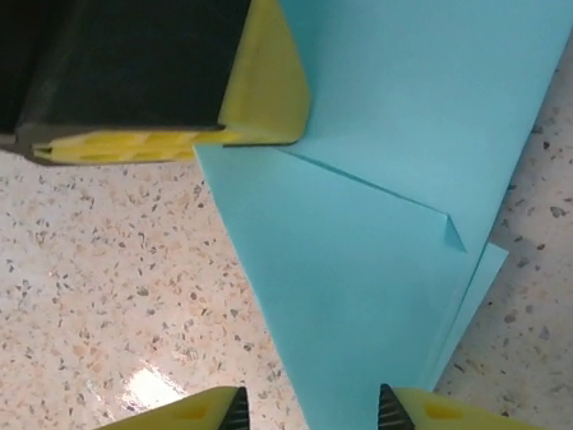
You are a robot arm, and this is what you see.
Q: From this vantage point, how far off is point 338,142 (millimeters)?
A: About 146mm
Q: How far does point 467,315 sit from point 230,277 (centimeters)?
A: About 7.9cm
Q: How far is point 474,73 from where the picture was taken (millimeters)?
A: About 146mm
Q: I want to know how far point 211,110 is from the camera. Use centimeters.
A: About 10.3cm
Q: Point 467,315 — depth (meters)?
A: About 0.139m
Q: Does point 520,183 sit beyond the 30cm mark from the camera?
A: No
